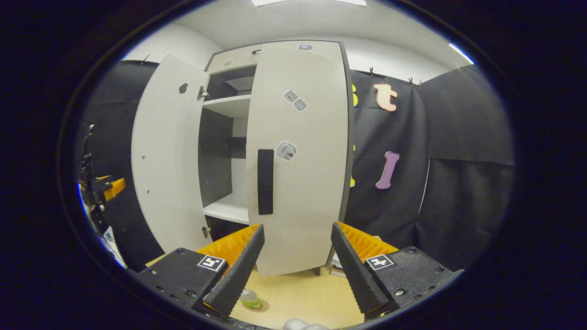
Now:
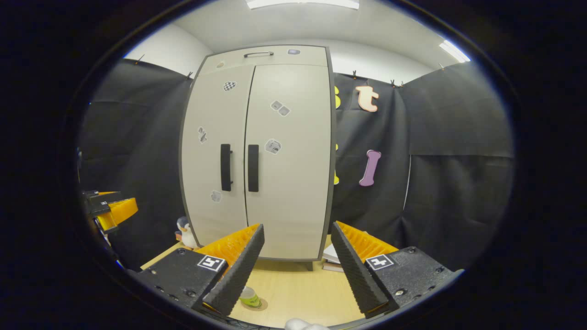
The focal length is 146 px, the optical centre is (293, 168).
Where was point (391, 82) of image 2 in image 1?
[410, 81]
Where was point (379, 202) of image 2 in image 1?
[394, 206]
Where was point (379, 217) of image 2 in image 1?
[393, 222]
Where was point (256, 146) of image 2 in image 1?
[270, 151]
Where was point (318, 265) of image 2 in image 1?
[326, 270]
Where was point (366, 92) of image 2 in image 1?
[384, 91]
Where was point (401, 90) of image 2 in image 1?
[420, 89]
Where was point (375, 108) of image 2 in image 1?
[394, 107]
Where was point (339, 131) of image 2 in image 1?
[357, 131]
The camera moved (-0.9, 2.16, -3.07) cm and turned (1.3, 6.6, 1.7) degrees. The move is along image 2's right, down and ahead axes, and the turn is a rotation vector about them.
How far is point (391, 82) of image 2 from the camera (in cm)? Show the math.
Match in image 1: (410, 81)
Lens distortion: too large to triangulate
Depth by eye ~ 82.6 cm
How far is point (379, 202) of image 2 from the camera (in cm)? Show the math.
Match in image 1: (394, 206)
Lens distortion: too large to triangulate
Depth by eye ~ 94.5 cm
